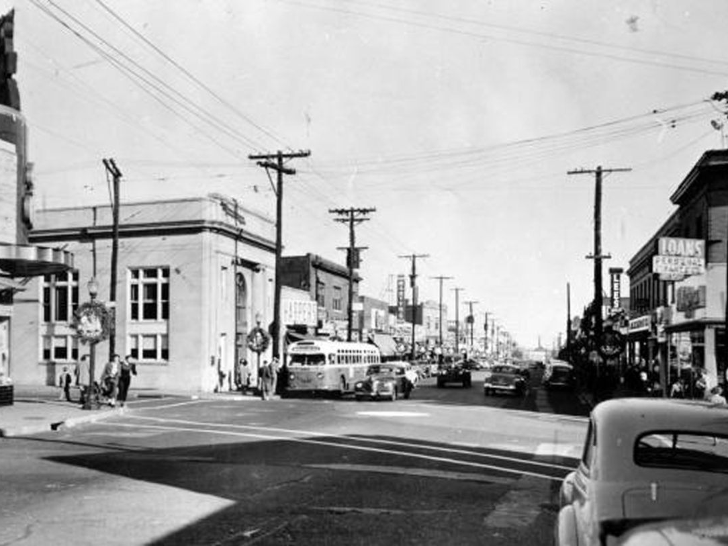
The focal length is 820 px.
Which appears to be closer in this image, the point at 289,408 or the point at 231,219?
the point at 289,408

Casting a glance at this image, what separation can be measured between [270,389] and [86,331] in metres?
11.5

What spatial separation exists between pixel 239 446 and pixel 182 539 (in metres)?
8.32

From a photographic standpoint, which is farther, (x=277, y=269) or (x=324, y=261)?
(x=324, y=261)

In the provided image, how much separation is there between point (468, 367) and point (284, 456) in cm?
5577

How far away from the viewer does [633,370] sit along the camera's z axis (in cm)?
4218

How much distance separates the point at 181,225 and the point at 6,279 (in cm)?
1810

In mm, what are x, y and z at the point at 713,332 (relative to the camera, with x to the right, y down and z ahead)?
(13709, 2318, 32210)

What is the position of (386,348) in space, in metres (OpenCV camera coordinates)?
(2.02, 6.77, 73.82)

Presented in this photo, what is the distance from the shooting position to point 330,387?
3715 cm

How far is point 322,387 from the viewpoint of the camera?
36.7m

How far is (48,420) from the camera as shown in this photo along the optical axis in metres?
21.6

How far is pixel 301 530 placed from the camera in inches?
333

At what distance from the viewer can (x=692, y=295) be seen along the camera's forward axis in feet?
106

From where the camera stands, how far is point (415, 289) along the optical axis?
75.8 m

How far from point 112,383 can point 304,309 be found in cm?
2636

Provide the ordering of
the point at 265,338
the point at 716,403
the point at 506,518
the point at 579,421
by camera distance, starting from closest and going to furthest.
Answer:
the point at 716,403
the point at 506,518
the point at 579,421
the point at 265,338

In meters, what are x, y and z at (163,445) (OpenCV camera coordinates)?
(-4.02, 3.46, 16.45)

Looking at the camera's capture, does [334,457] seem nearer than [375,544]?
No

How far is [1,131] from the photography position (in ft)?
85.4

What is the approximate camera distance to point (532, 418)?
2562 centimetres

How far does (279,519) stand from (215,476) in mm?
3359

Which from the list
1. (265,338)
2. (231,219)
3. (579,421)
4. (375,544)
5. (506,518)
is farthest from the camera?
(231,219)
